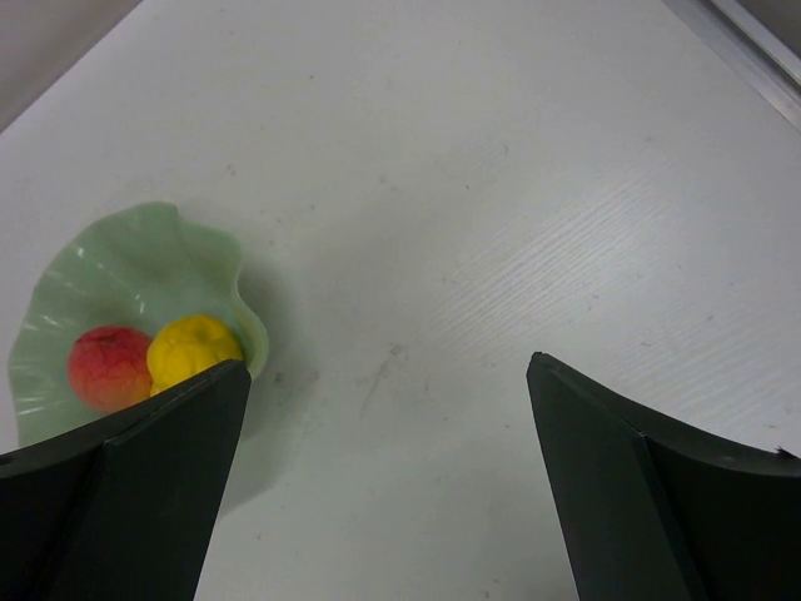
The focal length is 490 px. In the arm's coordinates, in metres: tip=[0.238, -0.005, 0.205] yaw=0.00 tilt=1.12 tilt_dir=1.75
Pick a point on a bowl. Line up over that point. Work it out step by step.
Bowl: pixel (145, 268)
Where the gripper would land: (497, 390)
Offset right in the picture ≈ -0.274 m
Offset up in the picture ≈ 0.103 m
Picture right, in the arm's axes = (cos(yaw), sin(yaw)) = (cos(0.00), sin(0.00)) = (1.000, 0.000)
Picture up, in the arm's axes = (-sin(yaw), cos(yaw)) = (0.000, 1.000)
Move = offset right * picture right + offset up * picture up = -0.274 * (1.000, 0.000) + 0.103 * (0.000, 1.000) = (-0.274, 0.103) m
Goal = tip + move = (0.238, -0.005) + (-0.274, 0.103) = (-0.036, 0.098) m
Distance to move = sqrt((-0.274)^2 + 0.103^2) = 0.293 m
Already lined up (within 0.02 m)? 0.293 >= 0.02, so no
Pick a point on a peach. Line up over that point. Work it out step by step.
Peach: pixel (109, 378)
Where the gripper would land: (497, 390)
Offset right in the picture ≈ -0.266 m
Offset up in the picture ≈ 0.012 m
Picture right, in the arm's axes = (cos(yaw), sin(yaw)) = (cos(0.00), sin(0.00)) = (1.000, 0.000)
Picture up, in the arm's axes = (-sin(yaw), cos(yaw)) = (0.000, 1.000)
Move = offset right * picture right + offset up * picture up = -0.266 * (1.000, 0.000) + 0.012 * (0.000, 1.000) = (-0.266, 0.012) m
Goal = tip + move = (0.238, -0.005) + (-0.266, 0.012) = (-0.028, 0.007) m
Distance to move = sqrt((-0.266)^2 + 0.012^2) = 0.266 m
Already lined up (within 0.02 m)? 0.266 >= 0.02, so no
